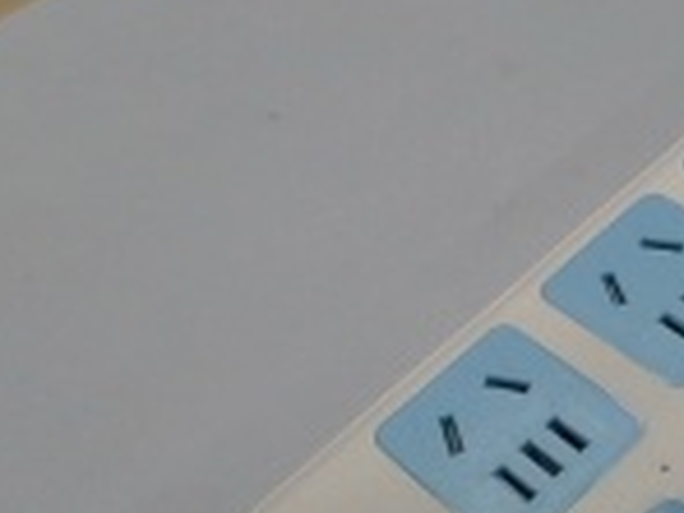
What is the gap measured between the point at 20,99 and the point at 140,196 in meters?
0.06

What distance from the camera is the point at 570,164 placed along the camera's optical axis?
247 millimetres

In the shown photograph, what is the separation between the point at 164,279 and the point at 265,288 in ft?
0.09

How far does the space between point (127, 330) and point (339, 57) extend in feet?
0.34

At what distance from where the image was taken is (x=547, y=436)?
0.17 meters

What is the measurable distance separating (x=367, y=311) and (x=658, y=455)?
0.277 ft

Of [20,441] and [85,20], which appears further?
[85,20]

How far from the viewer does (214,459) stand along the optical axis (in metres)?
0.21

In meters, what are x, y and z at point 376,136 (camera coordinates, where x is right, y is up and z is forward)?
(0.009, 0.031, 0.265)

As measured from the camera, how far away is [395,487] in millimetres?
166

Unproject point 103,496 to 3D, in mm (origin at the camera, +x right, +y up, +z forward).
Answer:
(-50, -51, 209)

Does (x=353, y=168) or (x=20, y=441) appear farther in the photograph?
(x=353, y=168)

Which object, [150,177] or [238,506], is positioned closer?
[238,506]

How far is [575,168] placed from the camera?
0.24 metres

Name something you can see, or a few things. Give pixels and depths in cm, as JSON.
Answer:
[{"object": "strip", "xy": [677, 418], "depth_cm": 16.5}]

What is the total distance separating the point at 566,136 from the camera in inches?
9.96

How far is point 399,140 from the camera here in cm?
26.3

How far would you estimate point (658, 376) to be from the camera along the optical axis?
0.17 meters
